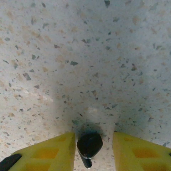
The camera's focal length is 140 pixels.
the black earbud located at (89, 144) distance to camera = 0.086 meters
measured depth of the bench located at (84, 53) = 0.070 meters
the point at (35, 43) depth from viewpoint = 0.070 meters
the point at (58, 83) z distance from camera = 0.079 meters
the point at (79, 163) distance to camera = 0.109 meters
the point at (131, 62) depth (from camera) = 0.069 meters
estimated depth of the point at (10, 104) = 0.090 meters
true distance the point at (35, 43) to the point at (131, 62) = 0.049 meters
